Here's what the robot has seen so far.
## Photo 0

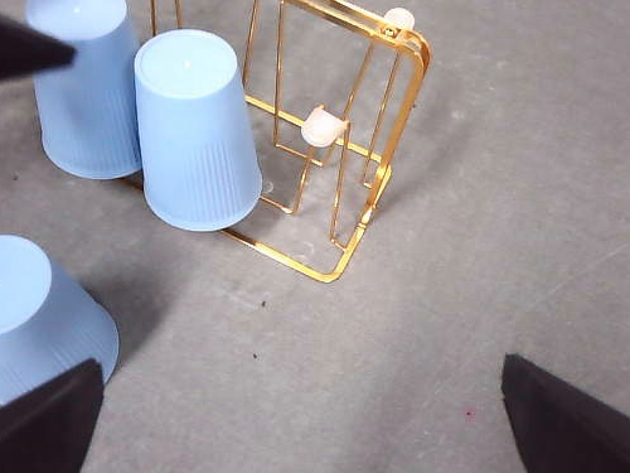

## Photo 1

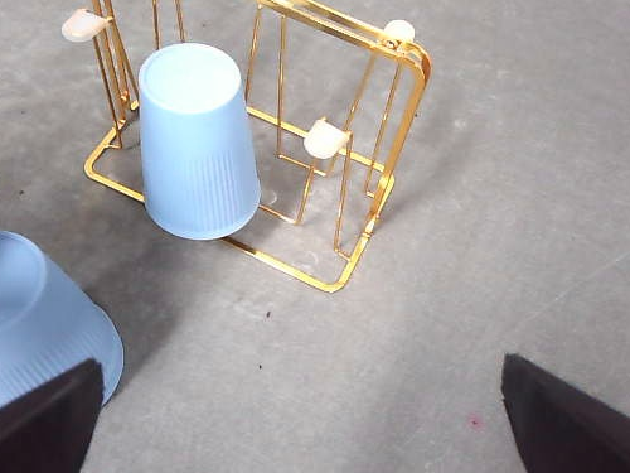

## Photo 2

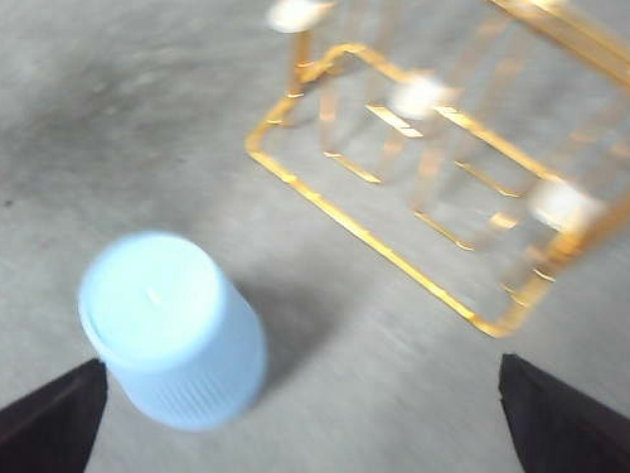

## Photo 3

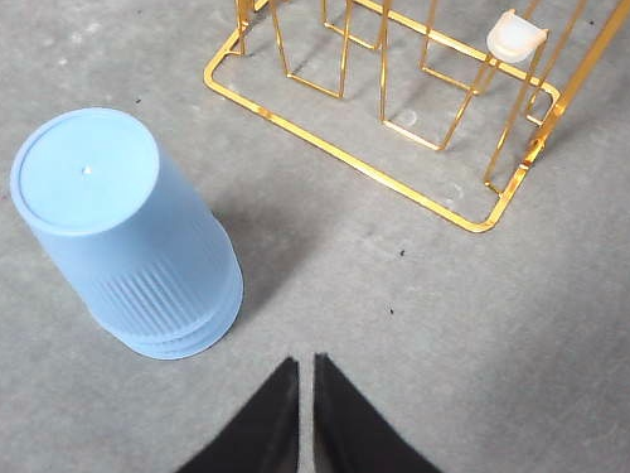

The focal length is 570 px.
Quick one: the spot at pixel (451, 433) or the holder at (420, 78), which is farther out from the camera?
holder at (420, 78)

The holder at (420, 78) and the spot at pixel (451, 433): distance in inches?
9.6

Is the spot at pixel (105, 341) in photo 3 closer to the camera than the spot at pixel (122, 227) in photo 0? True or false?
true

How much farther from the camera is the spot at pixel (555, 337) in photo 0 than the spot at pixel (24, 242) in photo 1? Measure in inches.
6.0

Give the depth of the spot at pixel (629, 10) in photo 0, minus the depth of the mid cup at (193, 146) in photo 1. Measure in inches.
12.1

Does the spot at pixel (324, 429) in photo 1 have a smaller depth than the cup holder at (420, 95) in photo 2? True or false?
false

